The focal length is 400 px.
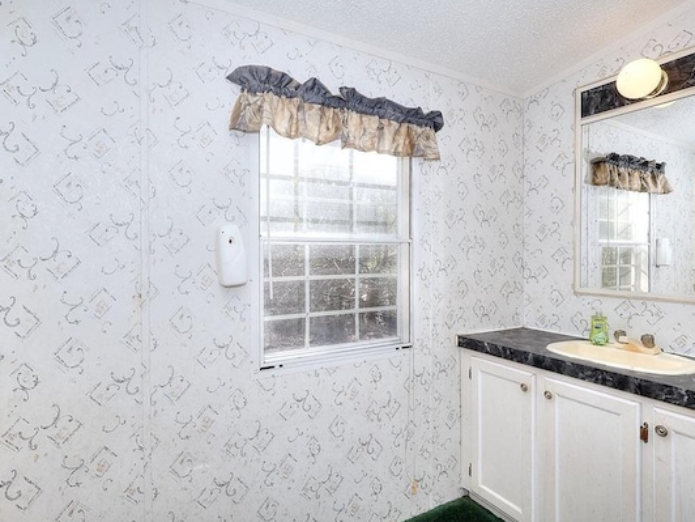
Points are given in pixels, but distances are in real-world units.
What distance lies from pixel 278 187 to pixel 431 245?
93cm

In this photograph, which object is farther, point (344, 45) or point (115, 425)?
point (344, 45)

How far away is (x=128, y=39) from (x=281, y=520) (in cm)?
213

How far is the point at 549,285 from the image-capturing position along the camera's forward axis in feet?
8.15

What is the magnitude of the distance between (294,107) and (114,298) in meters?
1.10

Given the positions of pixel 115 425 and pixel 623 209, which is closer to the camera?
pixel 115 425

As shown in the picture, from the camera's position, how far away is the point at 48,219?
1.40 m

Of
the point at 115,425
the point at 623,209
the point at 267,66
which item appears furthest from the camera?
the point at 623,209

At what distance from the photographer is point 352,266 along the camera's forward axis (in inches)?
82.3

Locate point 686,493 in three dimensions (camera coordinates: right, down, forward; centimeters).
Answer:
(122, 84, 144)

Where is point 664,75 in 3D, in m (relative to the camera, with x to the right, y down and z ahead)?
(1.54, -0.90, 1.93)

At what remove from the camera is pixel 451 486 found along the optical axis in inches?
91.3

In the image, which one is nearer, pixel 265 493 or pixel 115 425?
pixel 115 425

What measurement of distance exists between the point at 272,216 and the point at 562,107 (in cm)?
188

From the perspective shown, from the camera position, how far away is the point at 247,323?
5.74 feet

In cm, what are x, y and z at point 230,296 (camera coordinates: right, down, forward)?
(-51, 15, 171)

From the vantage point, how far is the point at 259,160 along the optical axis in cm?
178

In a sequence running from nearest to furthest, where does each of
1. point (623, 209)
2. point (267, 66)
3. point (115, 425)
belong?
point (115, 425), point (267, 66), point (623, 209)

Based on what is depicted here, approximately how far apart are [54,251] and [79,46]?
2.48 ft

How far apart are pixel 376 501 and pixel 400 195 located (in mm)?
1629

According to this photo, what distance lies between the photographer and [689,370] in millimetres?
1655

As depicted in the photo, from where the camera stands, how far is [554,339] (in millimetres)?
2261

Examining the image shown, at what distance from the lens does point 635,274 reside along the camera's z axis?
2099mm
